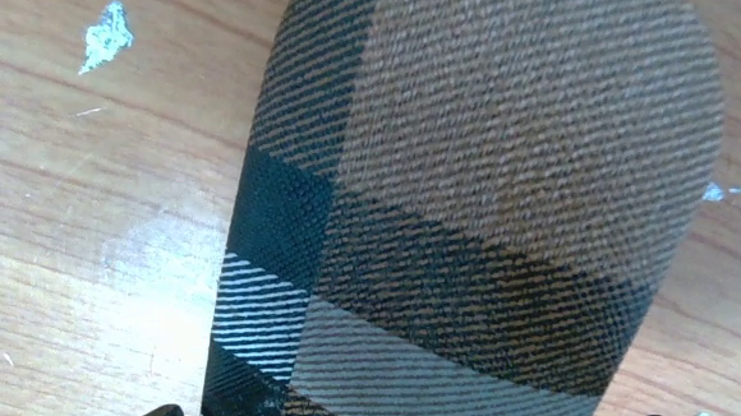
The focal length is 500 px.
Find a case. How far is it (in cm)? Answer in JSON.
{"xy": [486, 212], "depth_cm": 6.4}
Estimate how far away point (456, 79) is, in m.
0.06
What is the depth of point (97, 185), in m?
0.10
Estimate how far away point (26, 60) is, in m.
0.09
